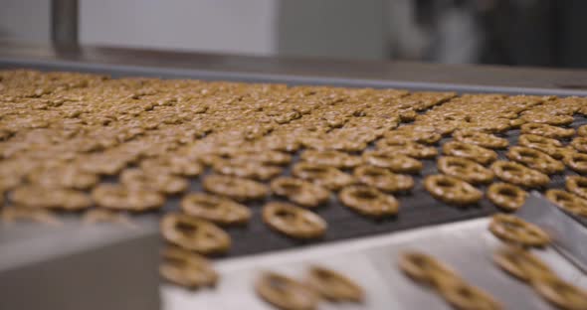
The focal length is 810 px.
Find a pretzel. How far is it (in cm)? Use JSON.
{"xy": [50, 198], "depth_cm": 49.7}
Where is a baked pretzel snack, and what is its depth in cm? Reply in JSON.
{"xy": [194, 233], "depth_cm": 49.6}
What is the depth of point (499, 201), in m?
0.603
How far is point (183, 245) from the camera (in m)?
0.479
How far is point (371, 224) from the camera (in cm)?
54.9
